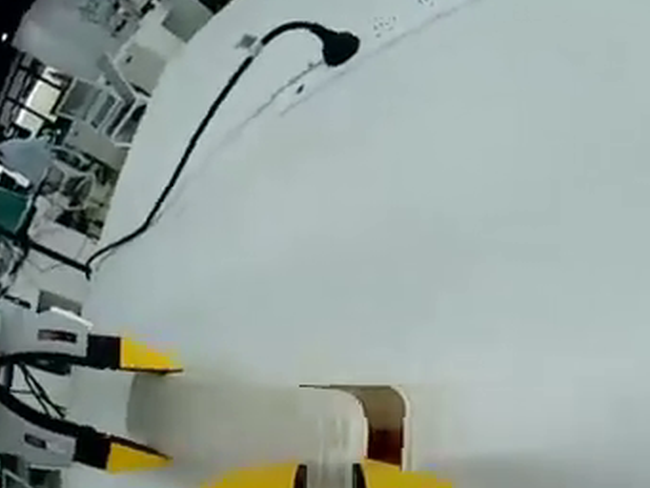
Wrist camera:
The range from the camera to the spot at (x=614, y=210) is 14.6 cm.
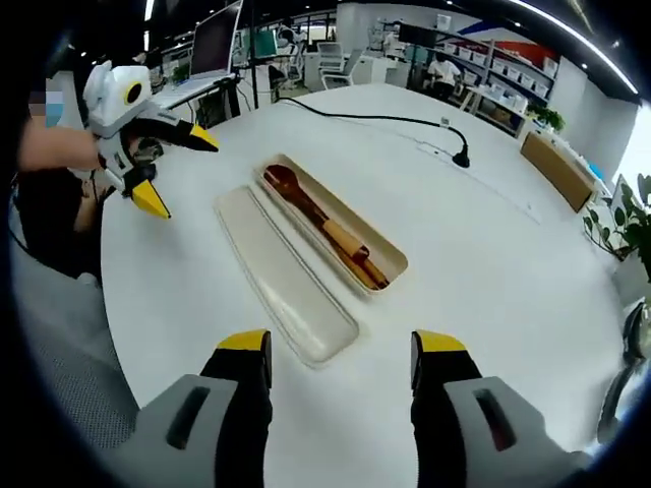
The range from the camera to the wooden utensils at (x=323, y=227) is 21.2 cm.
